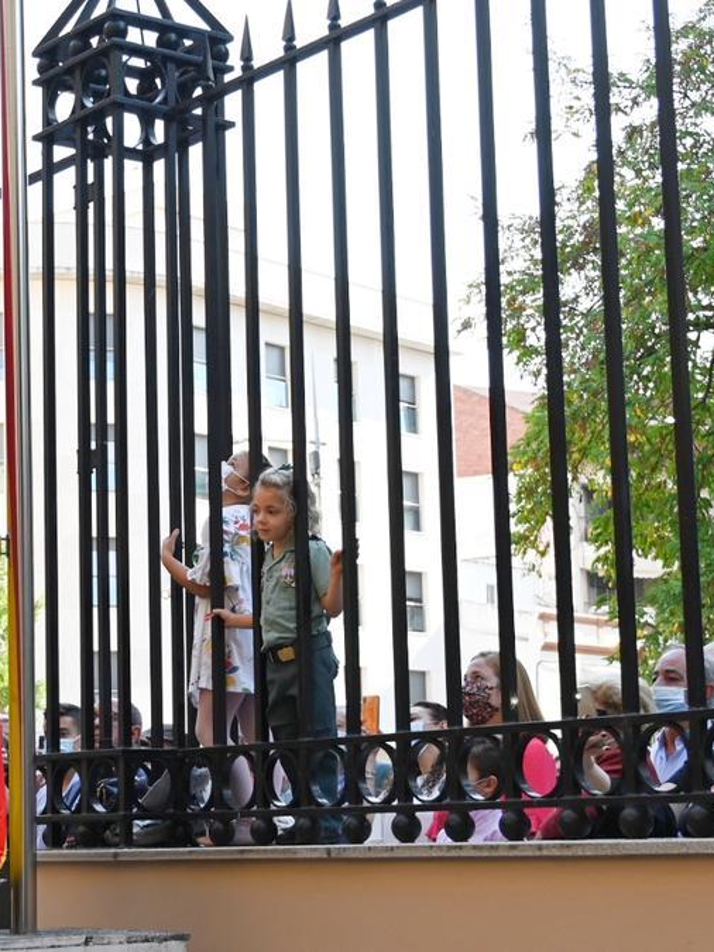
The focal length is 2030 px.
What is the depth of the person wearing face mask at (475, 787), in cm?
514.1
